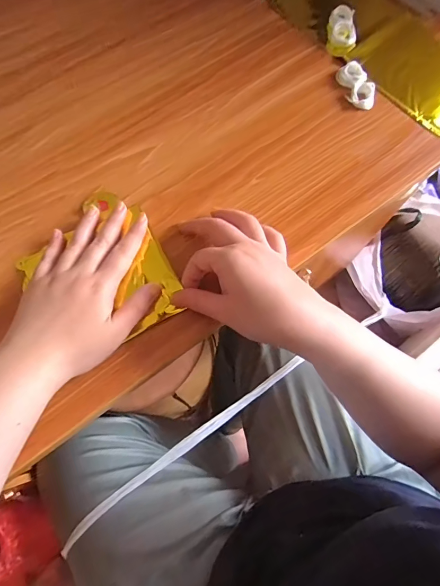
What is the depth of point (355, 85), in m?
0.41
